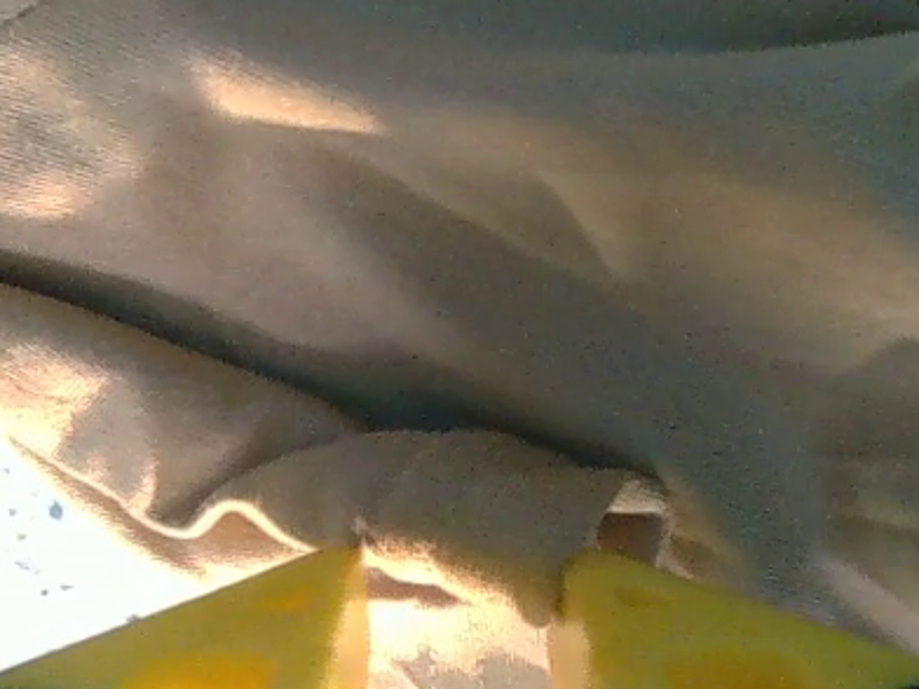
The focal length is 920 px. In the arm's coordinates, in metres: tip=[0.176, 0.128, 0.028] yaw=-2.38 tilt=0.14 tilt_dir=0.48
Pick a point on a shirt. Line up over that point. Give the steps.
Shirt: pixel (509, 36)
Where the gripper would land: (457, 596)
Gap right in the picture ≈ 0.003 m
Gap up in the picture ≈ 0.054 m
Picture right, in the arm's axes = (cos(yaw), sin(yaw)) = (cos(-2.38), sin(-2.38)) = (-0.724, -0.690)
Picture up, in the arm's axes = (-sin(yaw), cos(yaw)) = (0.690, -0.724)
Move = gap right * picture right + gap up * picture up = 0.003 * (-0.724, -0.690) + 0.054 * (0.690, -0.724) = (0.035, -0.041) m
Goal = tip + move = (0.176, 0.128) + (0.035, -0.041) = (0.211, 0.087) m
Length of the move = sqrt(0.035^2 + (-0.041)^2) = 0.054 m
Already lined up (within 0.02 m)? 0.054 >= 0.02, so no
